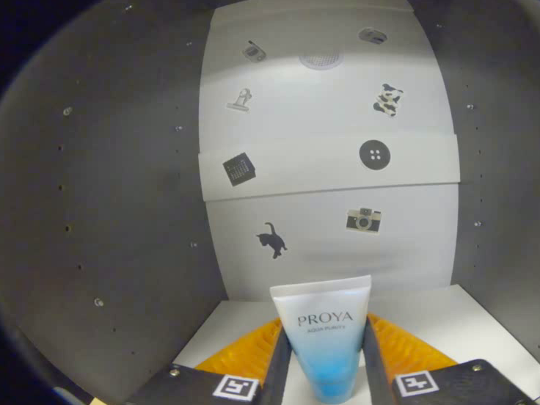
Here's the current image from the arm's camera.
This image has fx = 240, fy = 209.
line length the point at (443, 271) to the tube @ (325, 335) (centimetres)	26
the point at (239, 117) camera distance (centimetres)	31
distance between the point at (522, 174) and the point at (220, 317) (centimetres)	38
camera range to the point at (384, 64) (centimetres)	26
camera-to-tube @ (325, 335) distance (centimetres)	10
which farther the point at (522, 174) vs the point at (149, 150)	point at (149, 150)
